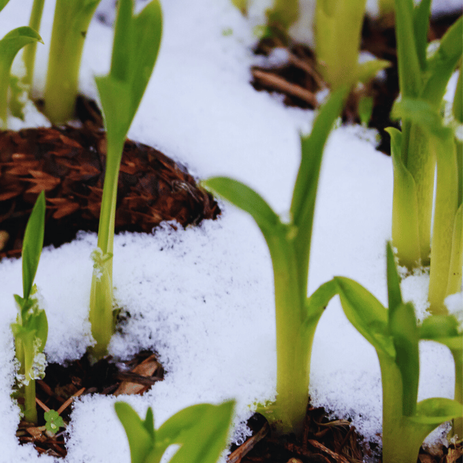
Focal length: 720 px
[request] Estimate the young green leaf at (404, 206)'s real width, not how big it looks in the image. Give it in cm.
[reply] 1.1 cm or so.
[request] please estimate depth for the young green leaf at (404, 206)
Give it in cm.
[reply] 31.3 cm, roughly.
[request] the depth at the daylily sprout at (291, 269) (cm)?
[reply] Somewhere near 24.6 cm.
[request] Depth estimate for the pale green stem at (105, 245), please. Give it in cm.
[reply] Approximately 28.0 cm.
